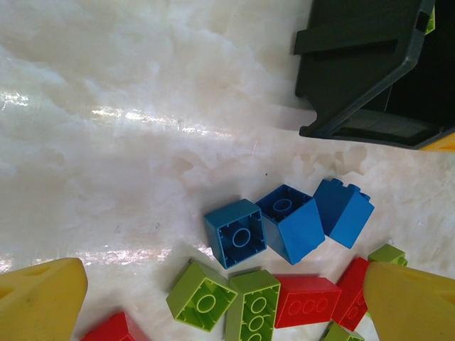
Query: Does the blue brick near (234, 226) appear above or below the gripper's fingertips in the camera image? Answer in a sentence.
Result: The blue brick near (234, 226) appears above the gripper's fingertips in the camera image.
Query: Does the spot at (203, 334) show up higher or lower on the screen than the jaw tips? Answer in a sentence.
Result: The spot at (203, 334) is lower in the image.
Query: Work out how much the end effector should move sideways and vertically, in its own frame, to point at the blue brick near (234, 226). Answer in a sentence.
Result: You'd move 0.6 cm right and 3.6 cm down.
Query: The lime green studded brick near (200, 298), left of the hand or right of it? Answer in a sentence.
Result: Pretty sure it's left.
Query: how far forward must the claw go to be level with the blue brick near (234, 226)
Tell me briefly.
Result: About 7.4 cm along the axis.
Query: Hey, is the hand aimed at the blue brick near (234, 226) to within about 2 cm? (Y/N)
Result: N
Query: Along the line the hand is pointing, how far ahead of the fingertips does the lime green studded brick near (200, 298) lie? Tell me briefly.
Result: The lime green studded brick near (200, 298): 5.2 cm.
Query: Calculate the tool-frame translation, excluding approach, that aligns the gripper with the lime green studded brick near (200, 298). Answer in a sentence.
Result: Shift 1.5 cm left and 7.5 cm down.
